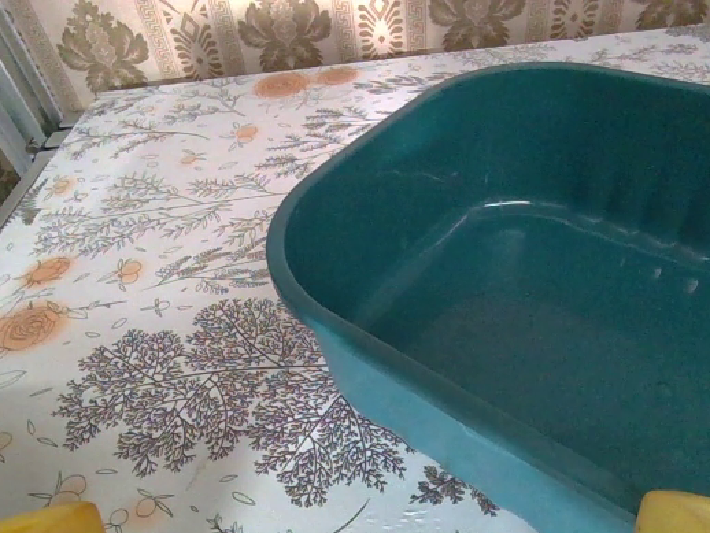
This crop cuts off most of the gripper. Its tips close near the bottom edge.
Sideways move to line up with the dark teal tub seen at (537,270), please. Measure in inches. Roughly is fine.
3 inches to the right.

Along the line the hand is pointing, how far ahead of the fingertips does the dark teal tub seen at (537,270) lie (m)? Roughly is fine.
0.14 meters.

